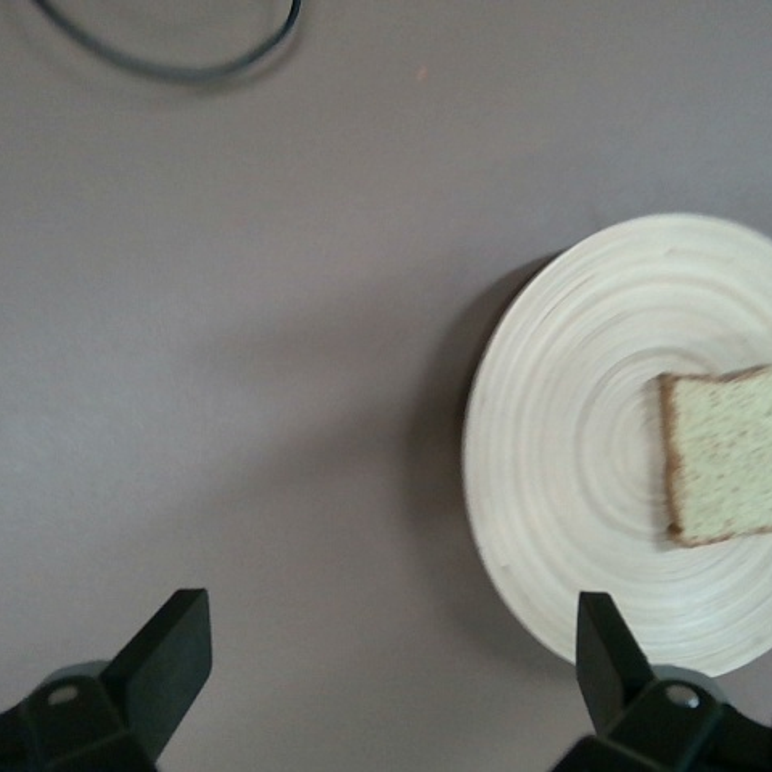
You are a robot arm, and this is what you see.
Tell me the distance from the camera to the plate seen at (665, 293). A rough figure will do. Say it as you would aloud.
forty-one centimetres
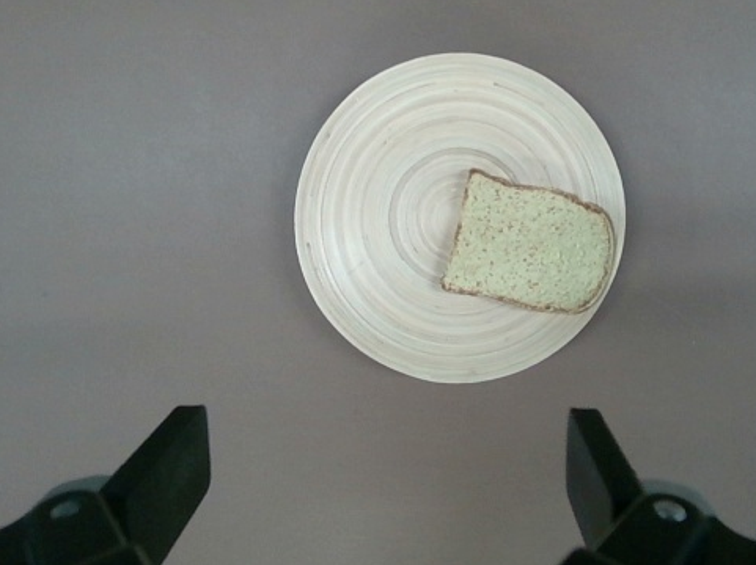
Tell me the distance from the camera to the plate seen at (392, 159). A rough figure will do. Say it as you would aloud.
fifty-eight centimetres
